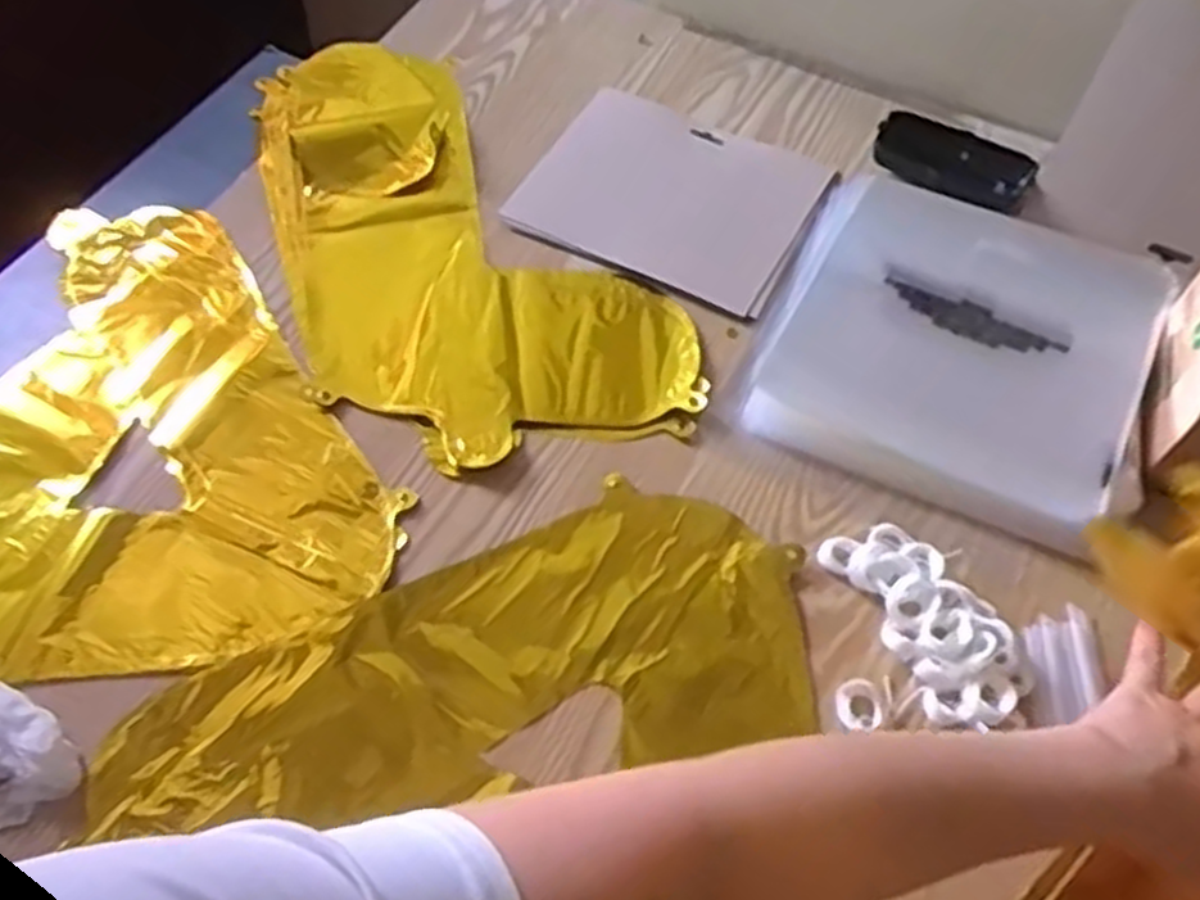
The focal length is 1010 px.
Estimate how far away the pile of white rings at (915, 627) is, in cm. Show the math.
Edges: (837, 688), (1032, 686)
Physical size ≈ 10.5 cm
Size in the image = √((1032 - 837)² + (688 - 686)²) = 195 px
Depth = focal length × physical size / size in the image = 1010 × 10.5 / 195 = 54.4 cm
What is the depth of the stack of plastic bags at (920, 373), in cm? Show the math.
Edges: (761, 351), (1141, 496)
Physical size ≈ 25.7 cm
Size in the image = √((1141 - 761)² + (496 - 351)²) = 407 px
Depth = focal length × physical size / size in the image = 1010 × 25.7 / 407 = 63.8 cm
